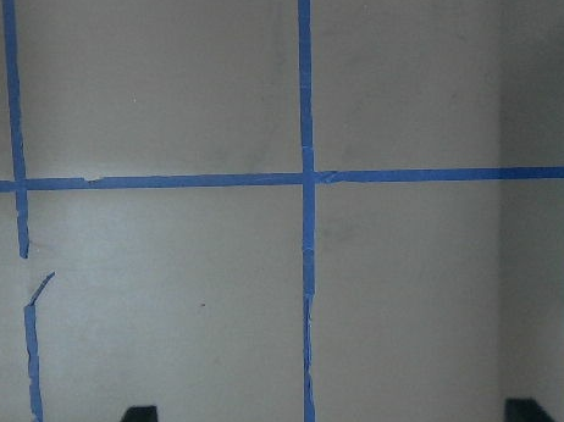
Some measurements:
The distance from the camera to point (305, 21) is 465 mm.
From the lens, point (463, 14) is about 463 mm away.
Relative to the camera, point (530, 207) sits at a depth of 486 mm.
Point (126, 118) appears at a camera distance of 477 mm.
The depth of point (56, 375) is 509 mm.
Taking depth into account, point (56, 375) and point (463, 14) are 471 mm apart.
